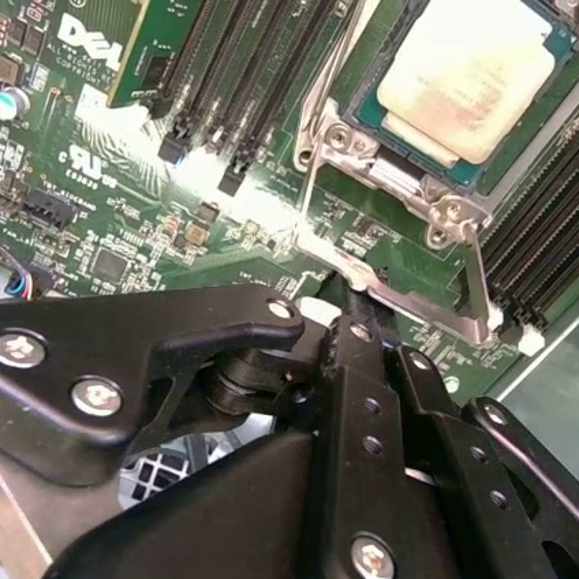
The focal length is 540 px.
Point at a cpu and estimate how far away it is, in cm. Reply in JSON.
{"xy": [466, 77], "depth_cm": 16.2}
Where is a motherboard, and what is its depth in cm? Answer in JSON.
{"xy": [90, 205], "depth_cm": 19.3}
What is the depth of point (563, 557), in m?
0.098
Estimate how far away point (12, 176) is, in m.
0.187
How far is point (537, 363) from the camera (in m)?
0.220
